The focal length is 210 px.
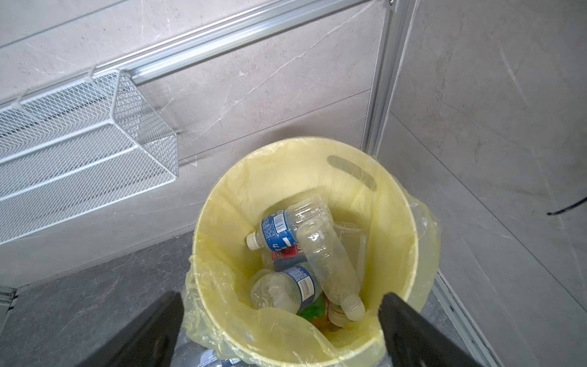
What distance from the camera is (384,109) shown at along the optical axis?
0.48 metres

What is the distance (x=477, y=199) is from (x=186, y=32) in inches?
20.21

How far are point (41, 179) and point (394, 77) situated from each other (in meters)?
0.61

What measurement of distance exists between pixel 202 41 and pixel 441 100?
389 mm

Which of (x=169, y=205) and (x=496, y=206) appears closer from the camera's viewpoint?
(x=496, y=206)

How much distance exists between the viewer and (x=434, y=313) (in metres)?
0.41

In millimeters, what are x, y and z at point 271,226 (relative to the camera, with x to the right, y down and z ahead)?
(-15, 68, 355)

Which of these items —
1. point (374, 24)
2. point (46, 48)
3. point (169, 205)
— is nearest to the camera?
point (46, 48)

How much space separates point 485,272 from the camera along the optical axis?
1.188 ft

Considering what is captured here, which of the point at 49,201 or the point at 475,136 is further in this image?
the point at 49,201

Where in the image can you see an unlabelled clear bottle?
(327,257)

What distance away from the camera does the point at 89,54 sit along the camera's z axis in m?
0.29

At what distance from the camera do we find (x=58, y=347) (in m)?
0.52

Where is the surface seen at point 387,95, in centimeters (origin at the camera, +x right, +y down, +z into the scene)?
(23.5, -18.1, 45.1)

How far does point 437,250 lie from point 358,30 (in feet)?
1.16

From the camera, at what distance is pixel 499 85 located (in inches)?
10.06

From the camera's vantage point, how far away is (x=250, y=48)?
0.34 metres

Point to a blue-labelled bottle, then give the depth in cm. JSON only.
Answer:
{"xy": [279, 231], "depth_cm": 35.0}

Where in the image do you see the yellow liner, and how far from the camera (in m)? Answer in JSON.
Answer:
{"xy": [222, 317], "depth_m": 0.211}

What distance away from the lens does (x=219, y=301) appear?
22.3 cm
